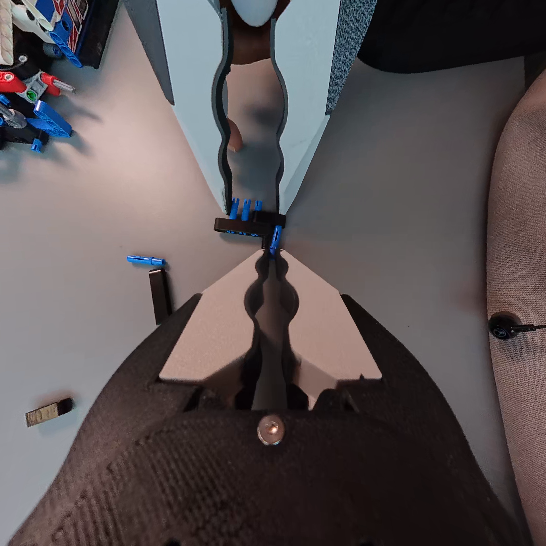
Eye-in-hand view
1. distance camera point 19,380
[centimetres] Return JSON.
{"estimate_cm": 14.2}
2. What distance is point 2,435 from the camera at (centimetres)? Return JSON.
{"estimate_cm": 13.7}
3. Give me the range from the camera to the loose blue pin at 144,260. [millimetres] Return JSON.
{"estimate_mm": 151}
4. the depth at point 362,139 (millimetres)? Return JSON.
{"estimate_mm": 171}
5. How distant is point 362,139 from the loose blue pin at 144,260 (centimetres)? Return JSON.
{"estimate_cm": 17.8}
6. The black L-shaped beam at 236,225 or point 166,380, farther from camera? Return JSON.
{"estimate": "black L-shaped beam at 236,225"}
